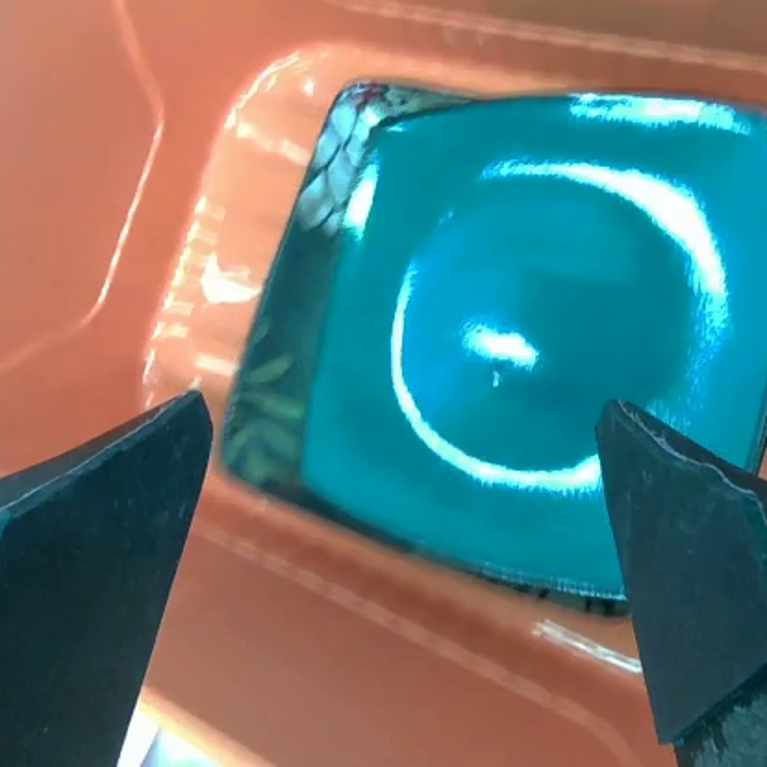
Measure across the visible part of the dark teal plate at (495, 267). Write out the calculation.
Physical size ≈ 17.9 cm
Edge pixels: (473, 572), (557, 97)
Size in the image = √((557 - 473)² + (572 - 97)²) = 482 px
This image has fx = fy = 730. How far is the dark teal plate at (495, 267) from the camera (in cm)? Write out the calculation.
Depth = focal length × physical size / size in the image = 730 × 17.9 / 482 = 27.1 cm
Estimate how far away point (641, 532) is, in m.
0.120
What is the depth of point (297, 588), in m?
0.301
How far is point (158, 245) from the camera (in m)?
0.378
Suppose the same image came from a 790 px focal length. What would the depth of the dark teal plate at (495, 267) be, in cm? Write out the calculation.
Depth = focal length × physical size / size in the image = 790 × 17.9 / 482 = 29.3 cm
